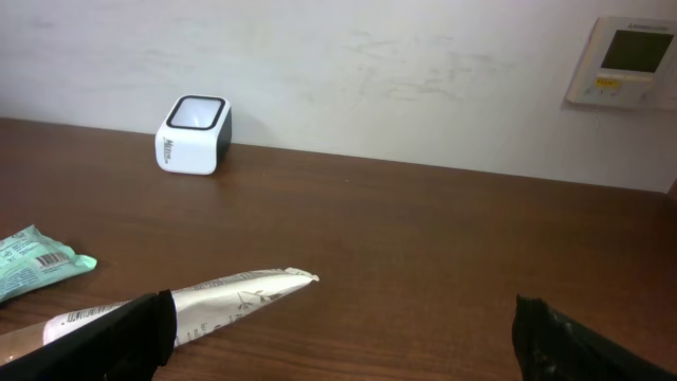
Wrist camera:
Distance from the end of the fingers to the mint-green pouch at pixel (38, 260), please. (Unit: centimeters) Roughly is fine.

34

